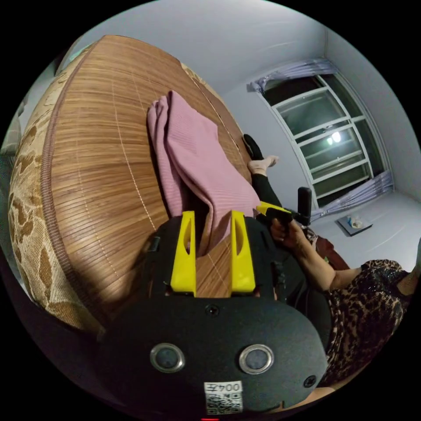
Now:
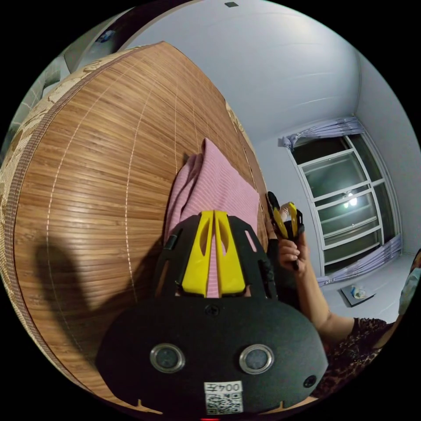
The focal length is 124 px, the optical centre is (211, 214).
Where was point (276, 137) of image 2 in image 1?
[244, 83]
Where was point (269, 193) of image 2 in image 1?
[245, 135]
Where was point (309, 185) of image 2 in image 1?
[287, 124]
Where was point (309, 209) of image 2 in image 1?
[291, 147]
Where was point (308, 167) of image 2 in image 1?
[283, 107]
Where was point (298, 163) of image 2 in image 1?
[271, 104]
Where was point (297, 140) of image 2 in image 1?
[266, 84]
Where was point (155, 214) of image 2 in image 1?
[139, 142]
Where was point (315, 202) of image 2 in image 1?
[296, 140]
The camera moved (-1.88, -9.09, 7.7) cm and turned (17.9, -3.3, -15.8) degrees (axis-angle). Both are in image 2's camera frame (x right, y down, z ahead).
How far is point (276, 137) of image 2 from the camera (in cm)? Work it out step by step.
Same point in image 1: (244, 83)
Lens distortion: too large to triangulate
Depth ≈ 213.3 cm
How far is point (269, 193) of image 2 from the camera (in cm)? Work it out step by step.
Same point in image 1: (245, 135)
Lens distortion: too large to triangulate
Depth ≈ 112.6 cm
